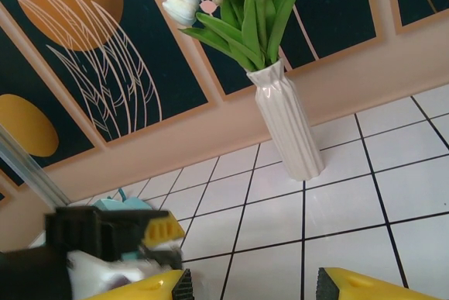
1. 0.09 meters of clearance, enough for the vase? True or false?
True
